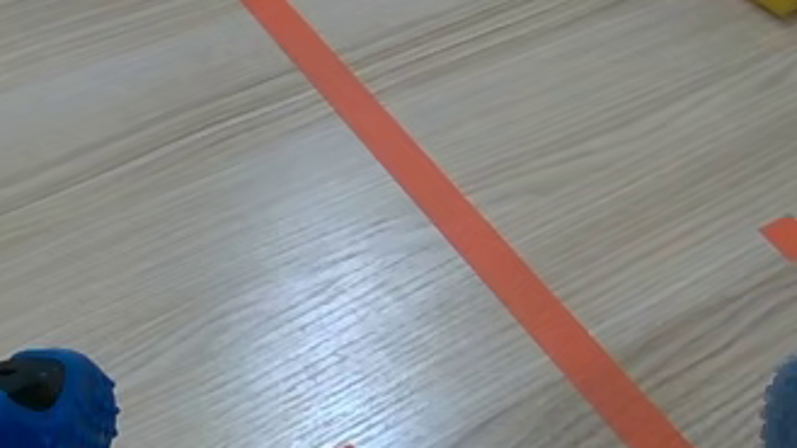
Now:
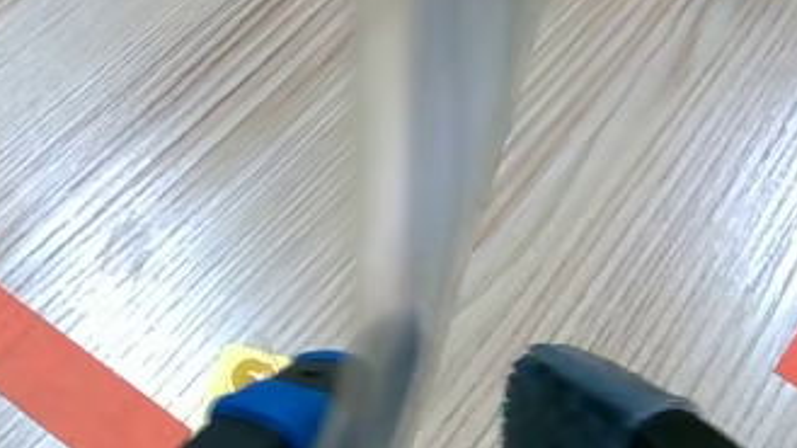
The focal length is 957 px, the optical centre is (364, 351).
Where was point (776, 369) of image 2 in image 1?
[757, 230]
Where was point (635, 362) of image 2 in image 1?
[677, 204]
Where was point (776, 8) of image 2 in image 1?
out of view
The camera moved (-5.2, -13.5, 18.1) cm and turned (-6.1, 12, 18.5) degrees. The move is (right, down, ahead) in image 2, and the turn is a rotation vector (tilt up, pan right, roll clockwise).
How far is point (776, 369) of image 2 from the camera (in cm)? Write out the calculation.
Same point in image 1: (757, 230)
Lens distortion: small
With the camera's turn undone = (757, 230) rotated by (6.1, -12, -18.5) degrees = (477, 51)
Parallax in y = 51 − 369 = -318 px
Pixels from centre = 51 − 351 = -300 px
Depth = (focal length × move down − pixels from centre × move ahead) ÷ parallax = (957 × (-13.5) − (-300) × 18.1) ÷ (-318) = (-12919.5 − (-5430)) ÷ (-318) = -7489.5 ÷ (-318) = 23.6 cm
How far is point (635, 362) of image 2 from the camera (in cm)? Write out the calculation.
Same point in image 1: (677, 204)
Lens distortion: small
With the camera's turn undone = (677, 204) rotated by (6.1, -12, -18.5) degrees = (398, 47)
Parallax in y = 47 − 362 = -315 px
Pixels from centre = 47 − 351 = -304 px
Depth = (focal length × move down − pixels from centre × move ahead) ÷ parallax = (957 × (-13.5) − (-304) × 18.1) ÷ (-315) = (-12919.5 − (-5502.4)) ÷ (-315) = -7417.1 ÷ (-315) = 23.5 cm
